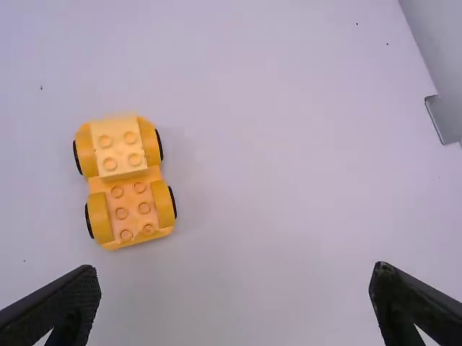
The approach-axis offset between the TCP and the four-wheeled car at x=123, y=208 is 9.9 centimeters.
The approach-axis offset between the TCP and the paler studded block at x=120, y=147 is 11.1 centimeters.
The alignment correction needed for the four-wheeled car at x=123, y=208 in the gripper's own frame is 7.8 centimeters left and 3.5 centimeters down.
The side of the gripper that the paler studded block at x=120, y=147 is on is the left.
